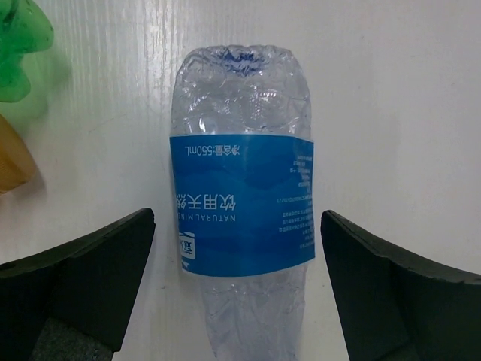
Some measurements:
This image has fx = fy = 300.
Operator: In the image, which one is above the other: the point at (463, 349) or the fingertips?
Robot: the fingertips
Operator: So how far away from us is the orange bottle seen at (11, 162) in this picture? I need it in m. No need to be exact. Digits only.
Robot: 0.12
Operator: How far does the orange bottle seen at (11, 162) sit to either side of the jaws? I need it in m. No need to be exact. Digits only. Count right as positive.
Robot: -0.09
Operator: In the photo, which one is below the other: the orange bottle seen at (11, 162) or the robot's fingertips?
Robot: the robot's fingertips
